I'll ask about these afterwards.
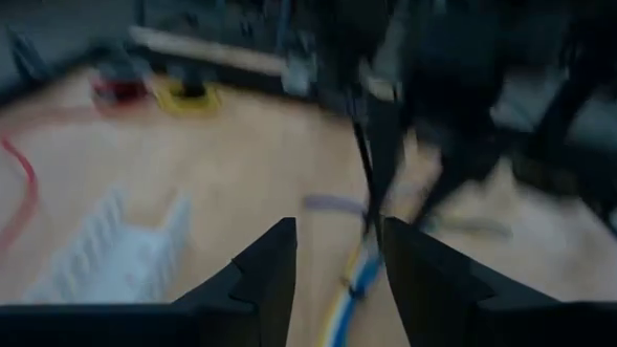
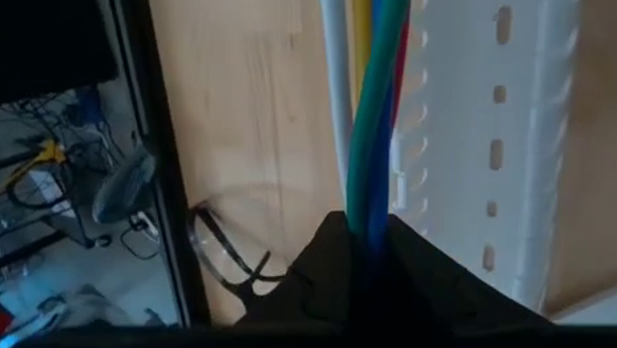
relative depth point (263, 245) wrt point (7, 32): -1.238 meters.
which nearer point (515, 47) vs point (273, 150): Point (515, 47).
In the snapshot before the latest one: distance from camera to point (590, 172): 0.173 meters.
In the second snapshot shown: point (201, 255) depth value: 0.350 meters.
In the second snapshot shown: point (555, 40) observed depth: 0.145 meters.
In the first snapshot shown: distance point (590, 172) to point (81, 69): 0.572 meters.
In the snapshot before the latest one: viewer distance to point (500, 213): 0.403 meters.
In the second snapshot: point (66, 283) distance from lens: 2.615 meters.
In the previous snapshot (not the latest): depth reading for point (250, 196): 0.337 meters.
